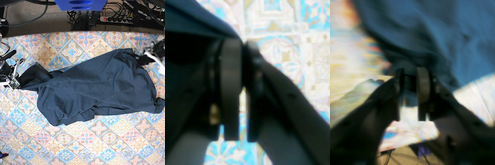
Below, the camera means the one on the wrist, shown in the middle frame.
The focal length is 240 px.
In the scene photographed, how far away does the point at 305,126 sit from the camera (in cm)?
6.9

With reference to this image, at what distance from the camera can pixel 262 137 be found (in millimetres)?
97

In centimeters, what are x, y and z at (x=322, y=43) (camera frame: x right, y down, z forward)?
(10.9, -5.8, 35.1)

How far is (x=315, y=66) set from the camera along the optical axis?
1.125 ft

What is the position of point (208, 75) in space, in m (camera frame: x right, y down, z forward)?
(-0.016, -0.003, 0.093)

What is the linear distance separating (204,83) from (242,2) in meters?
0.220

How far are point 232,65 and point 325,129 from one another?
1.77 inches

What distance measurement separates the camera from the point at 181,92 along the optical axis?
0.275 feet

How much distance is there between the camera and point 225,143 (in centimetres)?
27.1

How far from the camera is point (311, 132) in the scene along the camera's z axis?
0.067 m

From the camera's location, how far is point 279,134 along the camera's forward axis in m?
0.079

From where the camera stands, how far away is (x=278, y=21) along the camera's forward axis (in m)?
0.312

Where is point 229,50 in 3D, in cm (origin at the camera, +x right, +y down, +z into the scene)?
(-0.8, -1.4, 10.4)

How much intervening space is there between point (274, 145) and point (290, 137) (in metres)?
0.016

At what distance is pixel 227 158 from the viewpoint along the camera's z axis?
10.70 inches
